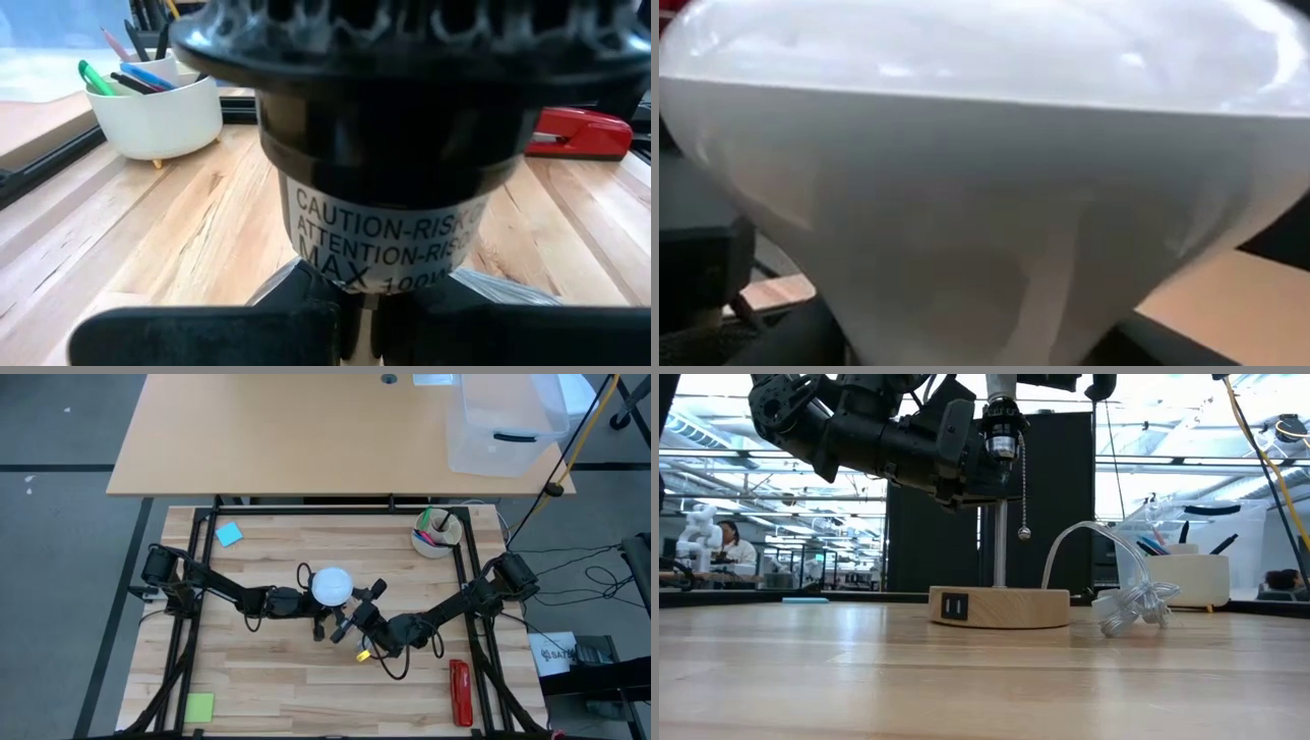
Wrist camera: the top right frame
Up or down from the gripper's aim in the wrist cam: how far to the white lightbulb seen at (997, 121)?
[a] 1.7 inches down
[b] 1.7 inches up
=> b
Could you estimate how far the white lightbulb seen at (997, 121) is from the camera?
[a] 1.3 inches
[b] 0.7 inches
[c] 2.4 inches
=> c
